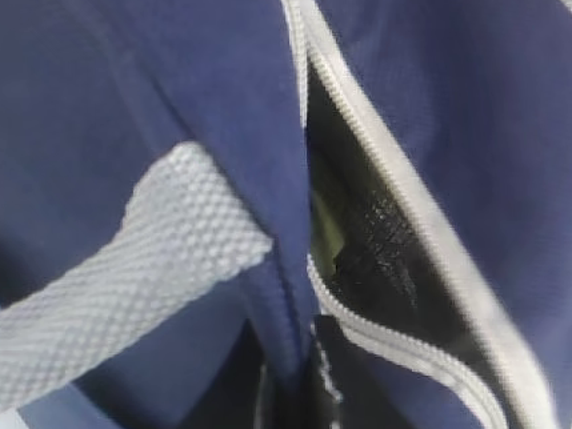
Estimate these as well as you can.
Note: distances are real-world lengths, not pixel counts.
point (306, 387) / point (234, 323) distance - 2 cm
Euclidean point (204, 240)–point (258, 400) - 2 cm
depth to point (395, 416) - 8 cm
spatial distance point (246, 215) to point (395, 416) - 3 cm
point (234, 323) depth - 11 cm
